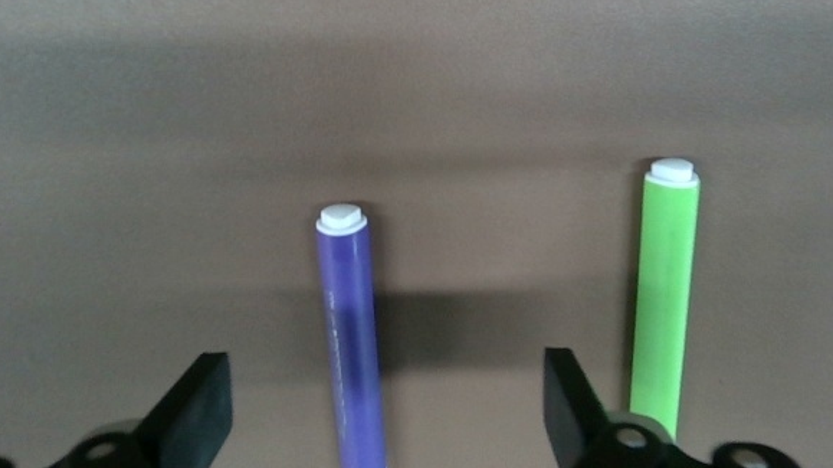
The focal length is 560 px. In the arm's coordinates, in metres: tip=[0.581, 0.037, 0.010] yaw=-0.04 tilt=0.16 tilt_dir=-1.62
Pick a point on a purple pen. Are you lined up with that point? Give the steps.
Purple pen: at (351, 349)
Spot straight below the gripper: (393, 325)
Error right in the picture ~ -0.013 m
Error up in the picture ~ -0.003 m
Picture right, in the arm's axes = (cos(yaw), sin(yaw)) = (cos(-0.04), sin(-0.04)) = (0.999, -0.040)
Picture up, in the arm's axes = (-sin(yaw), cos(yaw)) = (0.040, 0.999)
Move = error right * picture right + error up * picture up = -0.013 * (0.999, -0.040) + (-0.003) * (0.040, 0.999) = (-0.013, -0.002) m
Target = tip + move = (0.581, 0.037) + (-0.013, -0.002) = (0.568, 0.035) m
Distance to move = sqrt((-0.013)**2 + (-0.002)**2) = 0.013 m
Lined up (within 0.02 m)? 0.013 < 0.02, so yes
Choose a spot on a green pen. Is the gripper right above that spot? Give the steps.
Green pen: at (668, 293)
Spot straight below the gripper: (393, 325)
Error right in the picture ~ 0.088 m
Error up in the picture ~ 0.014 m
Picture right, in the arm's axes = (cos(yaw), sin(yaw)) = (cos(-0.04), sin(-0.04)) = (0.999, -0.040)
Picture up, in the arm's axes = (-sin(yaw), cos(yaw)) = (0.040, 0.999)
Move = error right * picture right + error up * picture up = 0.088 * (0.999, -0.040) + 0.014 * (0.040, 0.999) = (0.088, 0.010) m
Target = tip + move = (0.581, 0.037) + (0.088, 0.010) = (0.669, 0.047) m
Distance to move = sqrt(0.088**2 + 0.010**2) = 0.089 m
Lined up (within 0.02 m)? 0.089 >= 0.02, so no
